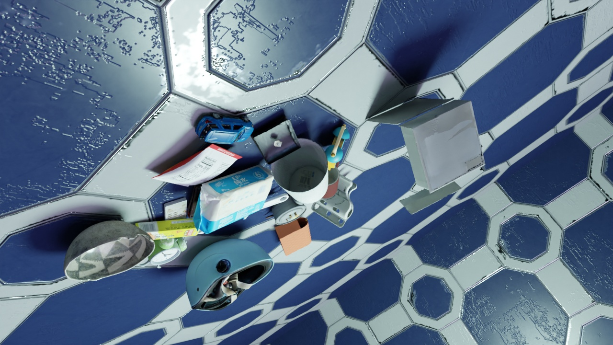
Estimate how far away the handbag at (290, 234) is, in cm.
149.2
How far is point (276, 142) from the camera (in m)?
0.958
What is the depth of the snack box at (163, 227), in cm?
103.6
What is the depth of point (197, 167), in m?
0.880
